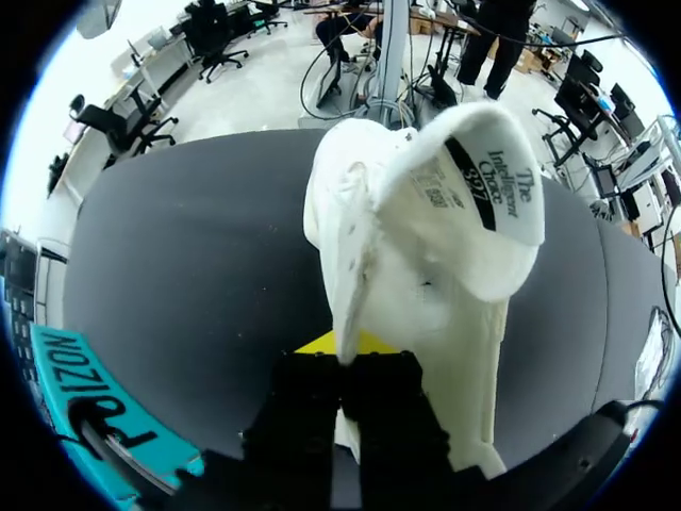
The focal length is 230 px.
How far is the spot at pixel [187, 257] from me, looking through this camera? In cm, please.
20.6 cm
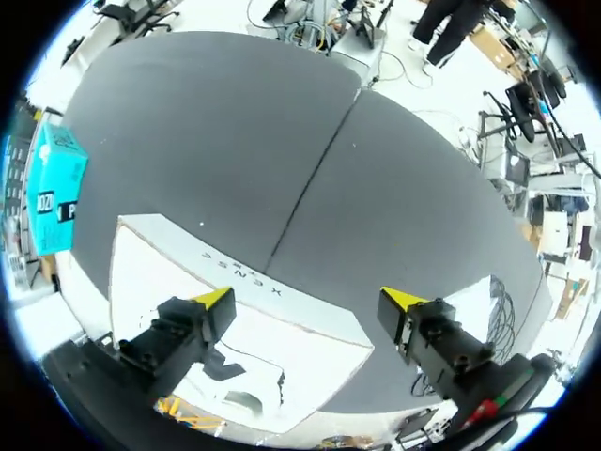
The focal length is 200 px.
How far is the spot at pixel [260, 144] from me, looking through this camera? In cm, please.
28.6 cm
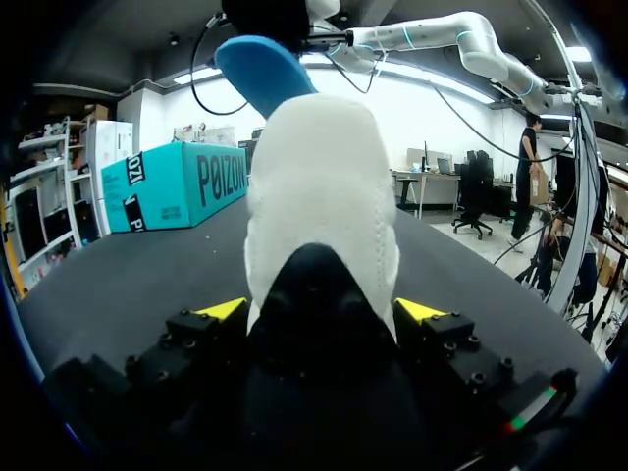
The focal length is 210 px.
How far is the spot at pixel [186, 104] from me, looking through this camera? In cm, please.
249.2 cm
